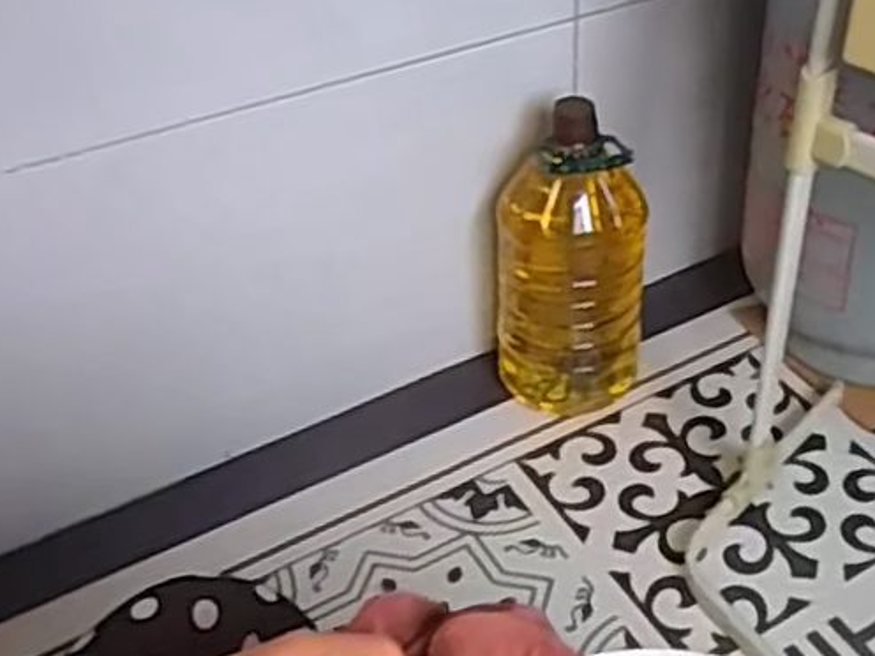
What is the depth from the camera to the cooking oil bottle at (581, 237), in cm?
121.1
